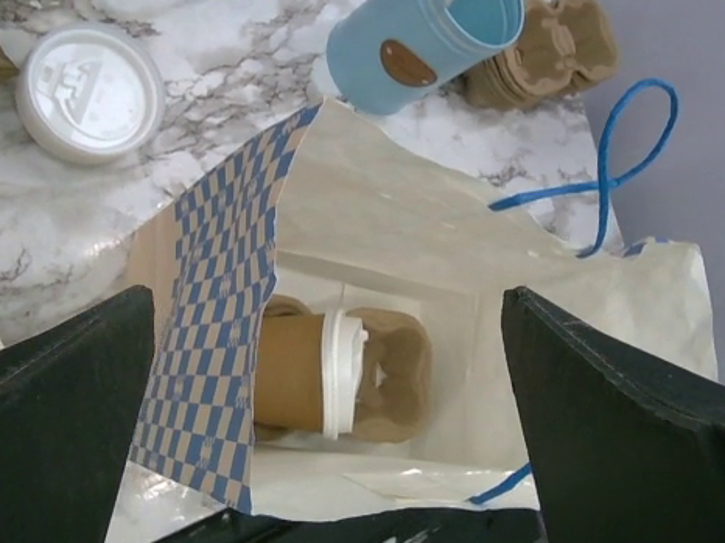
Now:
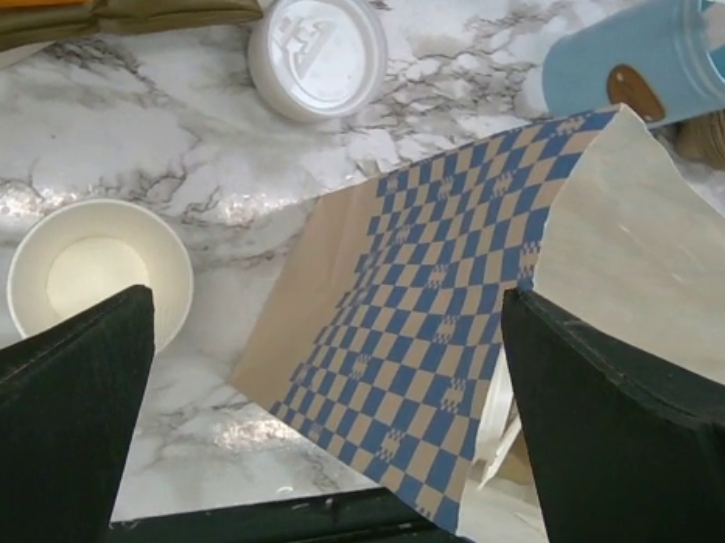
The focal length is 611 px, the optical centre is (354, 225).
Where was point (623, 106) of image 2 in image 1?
[324, 98]
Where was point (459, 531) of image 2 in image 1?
[255, 511]
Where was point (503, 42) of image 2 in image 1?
[282, 40]
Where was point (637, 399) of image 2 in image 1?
on the gripper
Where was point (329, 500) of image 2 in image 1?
[224, 515]
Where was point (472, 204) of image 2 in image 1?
[238, 212]
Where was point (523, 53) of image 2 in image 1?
[304, 46]
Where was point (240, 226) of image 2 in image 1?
[58, 282]
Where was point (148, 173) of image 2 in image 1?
out of view
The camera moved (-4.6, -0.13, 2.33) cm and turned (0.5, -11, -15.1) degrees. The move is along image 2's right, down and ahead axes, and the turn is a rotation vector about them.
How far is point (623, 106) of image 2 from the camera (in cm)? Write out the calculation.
In image 1: (324, 98)
Lens distortion: small
With the camera's turn undone = (324, 98) rotated by (-0.5, 11, 15.1) degrees = (475, 114)
Shift in x = 475 - 623 = -148 px
Pixels from centre = 475 - 354 = 121 px
Depth = (focal length × move right - pixels from centre × move ahead) / shift = (611 × (-4.6) - 121 × 2.33) / (-148) = (-2810.6 - 281.93) / (-148) = -3092.53 / (-148) = 20.9 cm
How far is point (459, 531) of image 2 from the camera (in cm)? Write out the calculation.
In image 1: (255, 511)
Lens distortion: small
With the camera's turn undone = (255, 511) rotated by (-0.5, 11, 15.1) degrees = (302, 491)
Shift in x = 302 - 459 = -157 px
Pixels from centre = 302 - 354 = -52 px
Depth = (focal length × move right - pixels from centre × move ahead) / shift = (611 × (-4.6) - (-52) × 2.33) / (-157) = (-2810.6 - (-121.16)) / (-157) = -2689.44 / (-157) = 17.1 cm
